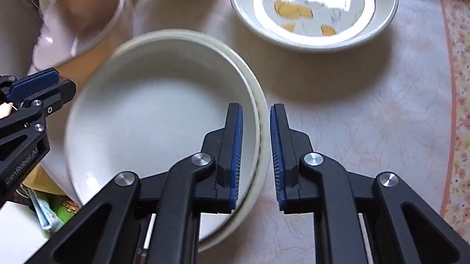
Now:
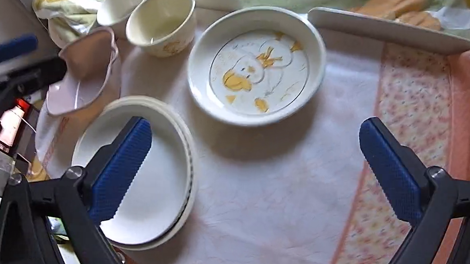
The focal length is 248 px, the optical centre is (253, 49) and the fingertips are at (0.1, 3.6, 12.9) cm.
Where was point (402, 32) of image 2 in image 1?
out of view
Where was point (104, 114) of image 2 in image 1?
[114, 58]
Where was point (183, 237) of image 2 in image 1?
[244, 226]
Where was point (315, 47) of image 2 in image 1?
out of view
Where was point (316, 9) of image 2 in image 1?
out of view
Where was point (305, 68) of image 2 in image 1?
out of view
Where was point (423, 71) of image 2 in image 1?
out of view
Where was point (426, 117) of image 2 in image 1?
out of view
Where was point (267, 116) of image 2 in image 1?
[344, 41]
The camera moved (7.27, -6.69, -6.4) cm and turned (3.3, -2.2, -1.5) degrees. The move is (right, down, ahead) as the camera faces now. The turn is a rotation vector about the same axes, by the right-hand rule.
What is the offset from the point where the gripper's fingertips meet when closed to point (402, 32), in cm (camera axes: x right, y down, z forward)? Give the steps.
Match in image 1: out of view, so can't triangulate
Estimated depth ≈ 28.8 cm
Right of the camera ≈ 19.9 cm
Down from the camera ≈ -2.3 cm
From the fingertips = (right, down, depth) - fingertips = (19.9, -2.3, 28.8) - (0.1, 3.6, 12.9) = (19.8, -5.9, 15.9) cm
Between the fingers? no
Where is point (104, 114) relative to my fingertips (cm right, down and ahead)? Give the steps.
Match in image 1: (114, 58)
Lens distortion: too large to triangulate
Estimated depth ≈ 27.4 cm
Right of the camera ≈ -19.7 cm
Down from the camera ≈ 8.5 cm
From the fingertips = (right, down, depth) - fingertips = (-19.7, 8.5, 27.4) - (0.1, 3.6, 12.9) = (-19.8, 4.9, 14.5) cm
Between the fingers? no
